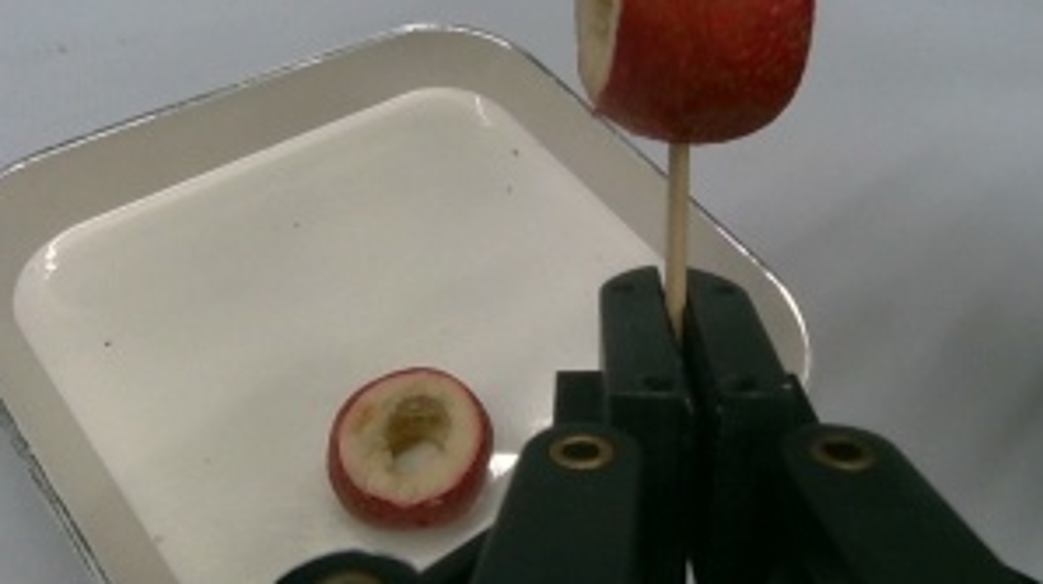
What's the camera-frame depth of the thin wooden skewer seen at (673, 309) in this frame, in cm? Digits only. 9.6
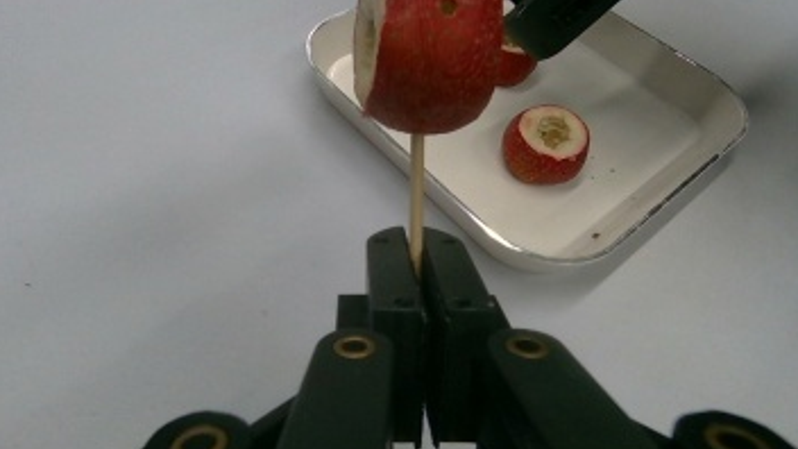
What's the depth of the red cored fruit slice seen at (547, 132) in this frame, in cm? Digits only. 18.5
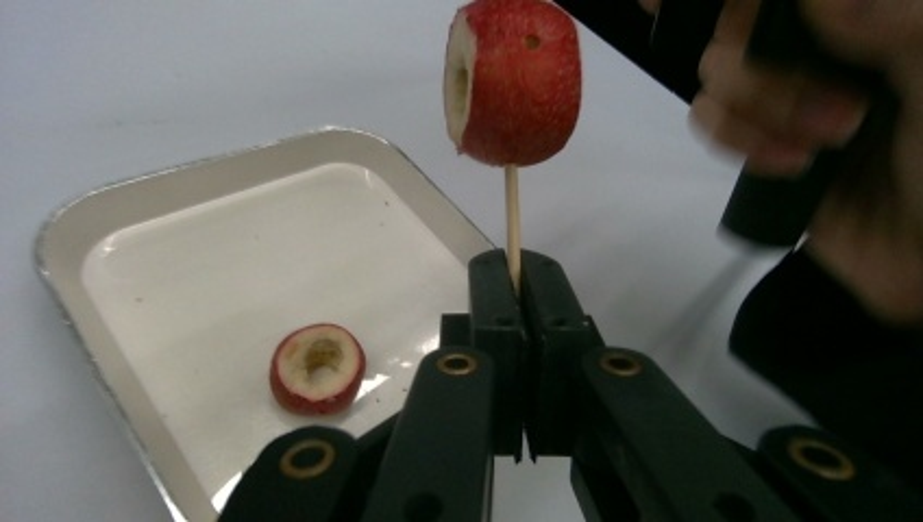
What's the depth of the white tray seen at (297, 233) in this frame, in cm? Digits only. 21.0
